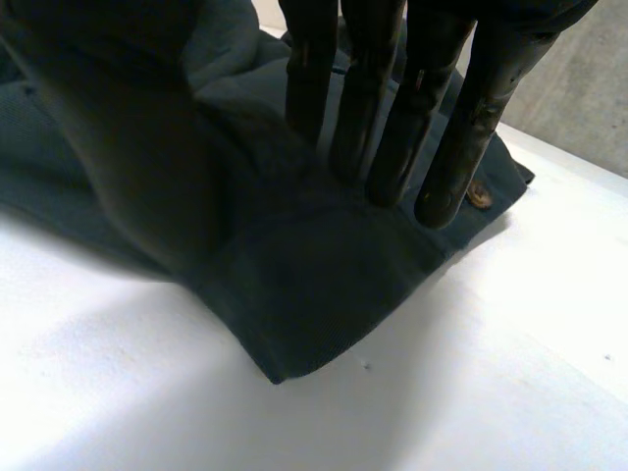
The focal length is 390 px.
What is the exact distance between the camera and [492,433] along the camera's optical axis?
4.48 inches

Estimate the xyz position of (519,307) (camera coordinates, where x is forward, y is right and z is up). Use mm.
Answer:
(172, 94, -34)

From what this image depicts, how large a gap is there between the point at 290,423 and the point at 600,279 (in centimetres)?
20.6

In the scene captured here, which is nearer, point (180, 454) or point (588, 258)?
point (180, 454)

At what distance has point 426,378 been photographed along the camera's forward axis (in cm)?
12.5

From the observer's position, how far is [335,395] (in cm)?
11.2

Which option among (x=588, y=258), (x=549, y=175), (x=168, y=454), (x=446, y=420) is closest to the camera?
(x=168, y=454)

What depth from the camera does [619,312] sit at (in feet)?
0.630

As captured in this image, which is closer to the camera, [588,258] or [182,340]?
[182,340]

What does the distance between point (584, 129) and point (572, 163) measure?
0.098 meters

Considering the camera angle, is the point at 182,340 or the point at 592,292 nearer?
the point at 182,340

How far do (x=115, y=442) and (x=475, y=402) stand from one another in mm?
103

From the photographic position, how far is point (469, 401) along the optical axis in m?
0.121

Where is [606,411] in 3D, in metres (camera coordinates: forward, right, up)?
(0.133, 0.103, -0.062)

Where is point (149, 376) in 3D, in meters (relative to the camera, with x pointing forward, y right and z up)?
(0.106, -0.044, -0.040)

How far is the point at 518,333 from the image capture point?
0.516 ft

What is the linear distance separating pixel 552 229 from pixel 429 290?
6.05 inches

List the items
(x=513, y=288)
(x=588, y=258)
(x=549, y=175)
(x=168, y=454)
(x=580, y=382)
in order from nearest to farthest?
1. (x=168, y=454)
2. (x=580, y=382)
3. (x=513, y=288)
4. (x=588, y=258)
5. (x=549, y=175)

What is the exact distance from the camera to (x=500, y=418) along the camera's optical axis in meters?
0.119

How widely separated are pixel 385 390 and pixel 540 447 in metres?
0.048

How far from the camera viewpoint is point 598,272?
0.734 feet

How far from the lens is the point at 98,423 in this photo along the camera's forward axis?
92 mm

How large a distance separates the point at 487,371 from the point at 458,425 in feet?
0.095
